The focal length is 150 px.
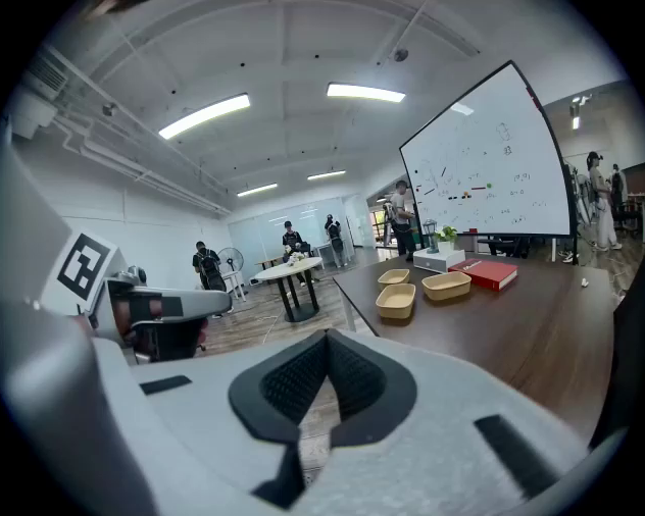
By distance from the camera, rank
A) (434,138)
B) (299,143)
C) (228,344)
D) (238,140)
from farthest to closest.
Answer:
(299,143) > (238,140) > (228,344) > (434,138)

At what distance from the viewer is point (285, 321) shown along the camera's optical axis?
2.137 m

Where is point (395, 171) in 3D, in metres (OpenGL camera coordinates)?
(2.103, 2.485, -3.831)

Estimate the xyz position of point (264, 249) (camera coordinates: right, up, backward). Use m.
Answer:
(-2.014, 0.299, -5.188)

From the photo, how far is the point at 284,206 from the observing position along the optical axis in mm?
5301

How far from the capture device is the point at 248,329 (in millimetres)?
2076

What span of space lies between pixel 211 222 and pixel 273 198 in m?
2.305

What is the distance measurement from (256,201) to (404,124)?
517.0 centimetres

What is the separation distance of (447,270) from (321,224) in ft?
16.636

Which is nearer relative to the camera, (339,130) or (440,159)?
(440,159)

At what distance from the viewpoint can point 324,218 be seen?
17.924ft

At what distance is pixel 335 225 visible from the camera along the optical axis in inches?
174.78

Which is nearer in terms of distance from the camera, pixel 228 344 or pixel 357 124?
pixel 228 344

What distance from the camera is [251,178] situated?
4.673 metres

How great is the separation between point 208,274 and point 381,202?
19.386 feet

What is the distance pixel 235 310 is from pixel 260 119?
4.208 meters

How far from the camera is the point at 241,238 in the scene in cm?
515.3

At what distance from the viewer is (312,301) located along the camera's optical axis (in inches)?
88.56

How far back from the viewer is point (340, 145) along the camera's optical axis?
4151 millimetres

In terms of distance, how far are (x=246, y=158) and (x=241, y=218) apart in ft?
7.112

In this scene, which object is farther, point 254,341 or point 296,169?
point 296,169

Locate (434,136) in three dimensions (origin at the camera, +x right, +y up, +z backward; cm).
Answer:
(83.3, 90.8, -80.3)

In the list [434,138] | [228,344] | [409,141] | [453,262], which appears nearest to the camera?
[453,262]
